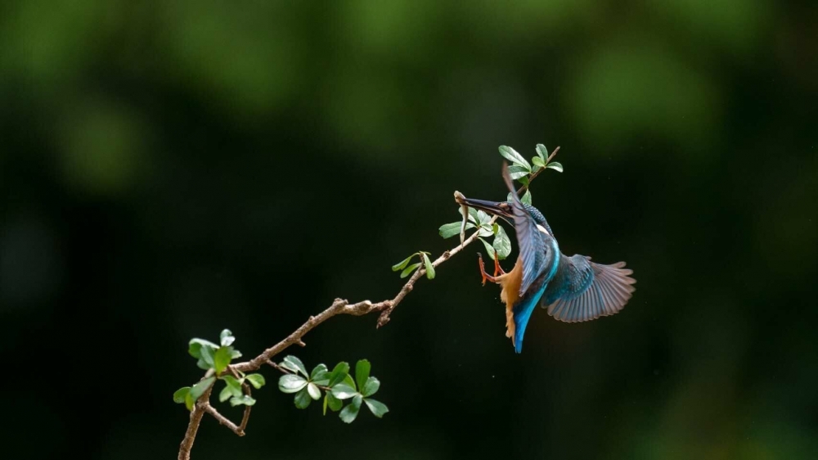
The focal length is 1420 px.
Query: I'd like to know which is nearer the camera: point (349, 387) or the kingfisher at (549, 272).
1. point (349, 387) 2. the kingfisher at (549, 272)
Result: 1
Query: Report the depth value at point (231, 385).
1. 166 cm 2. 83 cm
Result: 2
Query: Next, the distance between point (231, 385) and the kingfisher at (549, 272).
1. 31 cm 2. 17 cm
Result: 1
